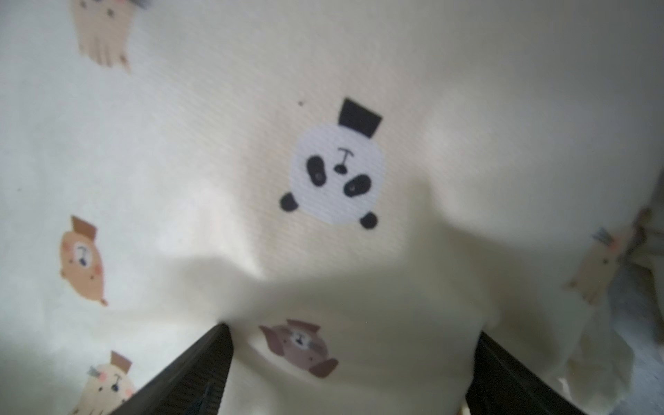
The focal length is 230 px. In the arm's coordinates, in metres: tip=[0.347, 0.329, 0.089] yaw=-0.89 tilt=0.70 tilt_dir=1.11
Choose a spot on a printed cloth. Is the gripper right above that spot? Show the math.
Printed cloth: at (338, 107)
Going straight down, the gripper lands at: (334, 339)
Gap right in the picture ≈ 0.015 m
Gap up in the picture ≈ 0.069 m
Picture right, in the arm's axes = (cos(yaw), sin(yaw)) = (cos(-0.89), sin(-0.89)) = (0.629, -0.777)
Picture up, in the arm's axes = (-sin(yaw), cos(yaw)) = (0.777, 0.629)
Move = gap right · picture right + gap up · picture up = 0.015 · (0.629, -0.777) + 0.069 · (0.777, 0.629) = (0.063, 0.032) m
New position = tip + move = (0.347, 0.329) + (0.063, 0.032) = (0.410, 0.361) m
Distance to move = √(0.063² + 0.032²) = 0.071 m
Lined up (within 0.02 m)? 0.071 ≥ 0.02, so no
